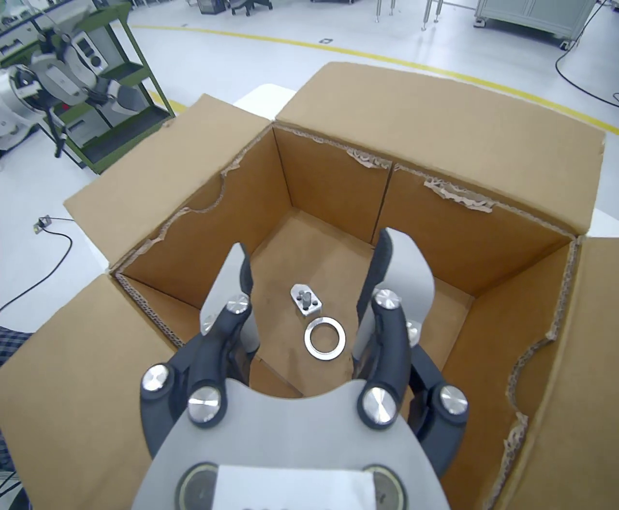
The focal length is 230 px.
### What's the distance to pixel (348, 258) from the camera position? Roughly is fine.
I'd estimate 0.34 m.

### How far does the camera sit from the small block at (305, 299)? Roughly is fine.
Roughly 0.31 m.

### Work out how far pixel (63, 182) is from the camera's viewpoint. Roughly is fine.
Pixel (63, 182) sits about 1.58 m away.

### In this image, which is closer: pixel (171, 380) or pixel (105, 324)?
Pixel (171, 380) is nearer.

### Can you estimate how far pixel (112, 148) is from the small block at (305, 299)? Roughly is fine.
1.75 m or so.

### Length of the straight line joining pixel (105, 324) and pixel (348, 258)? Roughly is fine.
Just about 0.28 m.

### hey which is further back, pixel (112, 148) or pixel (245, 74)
I'd go with pixel (245, 74).

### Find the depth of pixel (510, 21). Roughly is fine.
About 1.77 m.

